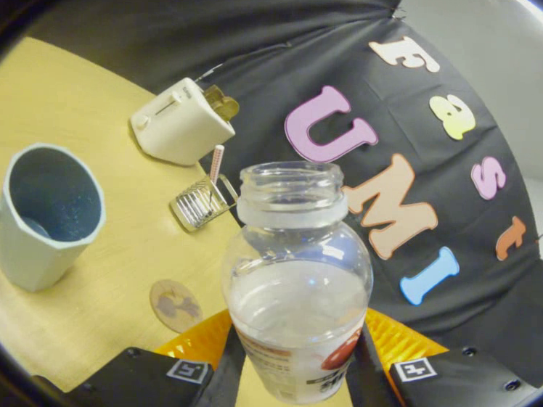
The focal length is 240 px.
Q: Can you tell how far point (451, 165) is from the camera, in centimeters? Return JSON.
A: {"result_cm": 78}
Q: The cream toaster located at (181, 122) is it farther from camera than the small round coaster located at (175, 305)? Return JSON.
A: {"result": true}
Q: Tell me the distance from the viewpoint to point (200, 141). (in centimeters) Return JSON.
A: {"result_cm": 49}
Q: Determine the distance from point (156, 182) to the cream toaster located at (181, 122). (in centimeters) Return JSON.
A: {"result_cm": 13}
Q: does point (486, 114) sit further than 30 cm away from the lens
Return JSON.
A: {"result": true}
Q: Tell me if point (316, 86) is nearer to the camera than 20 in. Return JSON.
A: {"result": false}
